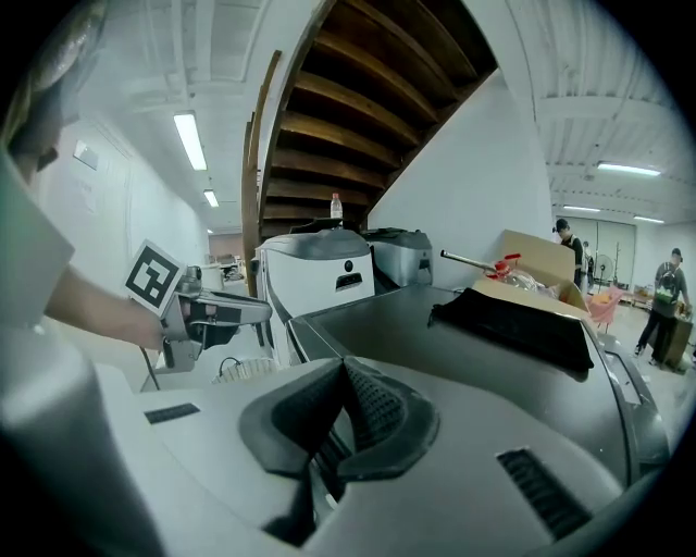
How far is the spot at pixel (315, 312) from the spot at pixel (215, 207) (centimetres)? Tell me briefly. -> ~468.4 cm
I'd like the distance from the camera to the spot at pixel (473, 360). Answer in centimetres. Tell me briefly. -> The depth is 19.7 cm.
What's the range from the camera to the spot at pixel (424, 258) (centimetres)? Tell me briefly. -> I'd say 113.8 cm.
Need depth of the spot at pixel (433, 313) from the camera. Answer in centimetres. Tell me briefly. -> Depth: 36.3 cm.
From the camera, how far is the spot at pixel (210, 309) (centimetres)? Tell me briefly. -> I'd estimate 16.3 cm.
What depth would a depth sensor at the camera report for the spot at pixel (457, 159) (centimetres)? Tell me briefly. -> About 101.5 cm.
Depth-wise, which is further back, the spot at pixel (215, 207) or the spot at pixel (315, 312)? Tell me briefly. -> I think the spot at pixel (215, 207).
